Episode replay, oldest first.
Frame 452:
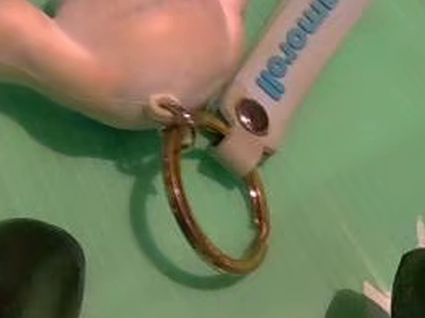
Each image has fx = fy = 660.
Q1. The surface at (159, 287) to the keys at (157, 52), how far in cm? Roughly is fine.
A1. 4

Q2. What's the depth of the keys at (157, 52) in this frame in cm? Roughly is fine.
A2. 11

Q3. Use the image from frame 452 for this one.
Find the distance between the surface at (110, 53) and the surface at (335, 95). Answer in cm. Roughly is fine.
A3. 6

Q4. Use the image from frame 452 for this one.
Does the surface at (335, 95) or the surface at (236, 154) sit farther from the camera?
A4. surface at (335, 95)

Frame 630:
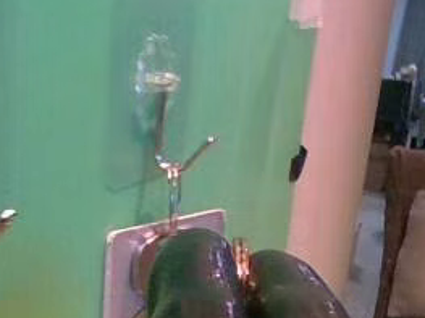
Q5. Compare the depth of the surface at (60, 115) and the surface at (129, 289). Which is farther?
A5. surface at (129, 289)

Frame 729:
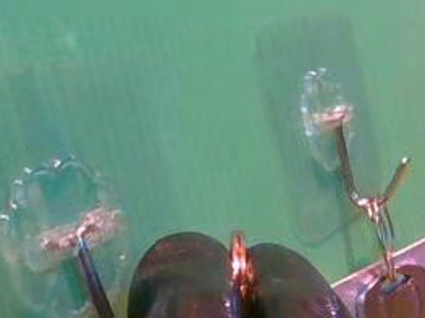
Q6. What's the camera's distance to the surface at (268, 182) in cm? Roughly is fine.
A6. 17

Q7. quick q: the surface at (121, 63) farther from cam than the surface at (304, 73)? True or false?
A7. false

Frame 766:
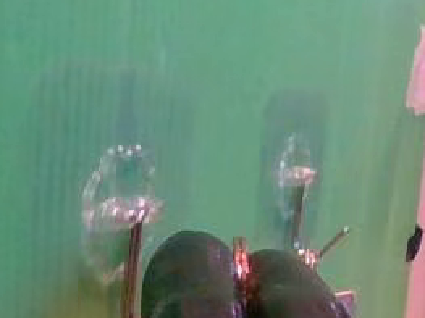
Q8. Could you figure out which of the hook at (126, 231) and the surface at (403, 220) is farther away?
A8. surface at (403, 220)

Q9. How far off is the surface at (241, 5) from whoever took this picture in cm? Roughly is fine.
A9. 18

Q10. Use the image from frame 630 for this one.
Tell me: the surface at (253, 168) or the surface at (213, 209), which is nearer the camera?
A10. surface at (213, 209)

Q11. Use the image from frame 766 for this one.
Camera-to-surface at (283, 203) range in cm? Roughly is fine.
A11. 22

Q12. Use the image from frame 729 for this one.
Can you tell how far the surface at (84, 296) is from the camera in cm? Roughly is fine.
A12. 12

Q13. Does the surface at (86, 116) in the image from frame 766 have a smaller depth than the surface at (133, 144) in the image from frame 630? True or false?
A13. true

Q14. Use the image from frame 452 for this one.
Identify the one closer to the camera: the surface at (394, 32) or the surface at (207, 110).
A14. surface at (207, 110)

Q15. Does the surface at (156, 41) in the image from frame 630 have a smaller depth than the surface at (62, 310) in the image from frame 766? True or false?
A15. false

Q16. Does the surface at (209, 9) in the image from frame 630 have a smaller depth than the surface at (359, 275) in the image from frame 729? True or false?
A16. false

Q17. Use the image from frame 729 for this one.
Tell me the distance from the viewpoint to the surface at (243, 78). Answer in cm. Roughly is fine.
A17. 17

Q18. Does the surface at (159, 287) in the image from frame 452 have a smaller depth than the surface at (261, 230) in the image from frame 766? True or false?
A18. true

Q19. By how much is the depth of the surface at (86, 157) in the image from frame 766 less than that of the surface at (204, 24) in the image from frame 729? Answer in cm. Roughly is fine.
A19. 3

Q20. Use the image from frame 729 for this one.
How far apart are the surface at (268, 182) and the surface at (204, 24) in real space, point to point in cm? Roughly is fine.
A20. 4

